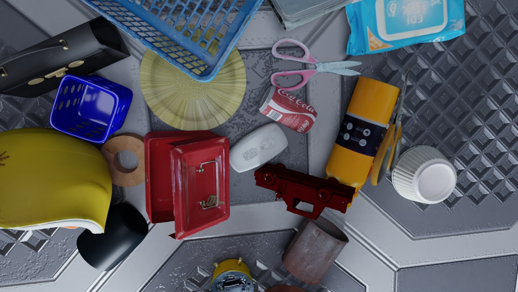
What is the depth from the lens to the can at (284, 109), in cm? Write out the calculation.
Edges: (262, 96), (313, 124)
Physical size across the line of sight ~ 10.2 cm
Apparent size = sqrt((313 - 262)**2 + (124 - 96)**2) = 58 px
Focal length ~ 370 px
Depth = focal length * physical size / apparent size = 370 * 10.2 / 58 = 65.1 cm
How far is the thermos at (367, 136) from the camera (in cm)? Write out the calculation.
Edges: (380, 81), (342, 183)
Physical size across the line of sight ~ 19.8 cm
Apparent size = sqrt((380 - 342)**2 + (183 - 81)**2) = 109 px
Depth = focal length * physical size / apparent size = 370 * 19.8 / 109 = 67.2 cm
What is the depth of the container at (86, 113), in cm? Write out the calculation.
Edges: (55, 95), (125, 119)
Physical size across the line of sight ~ 11.7 cm
Apparent size = sqrt((125 - 55)**2 + (119 - 95)**2) = 74 px
Depth = focal length * physical size / apparent size = 370 * 11.7 / 74 = 58.5 cm
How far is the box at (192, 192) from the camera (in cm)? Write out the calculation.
Edges: (179, 131), (179, 240)
Physical size across the line of sight ~ 18.9 cm
Apparent size = 240 - 131 = 109 px
Depth = focal length * physical size / apparent size = 370 * 18.9 / 109 = 64.2 cm
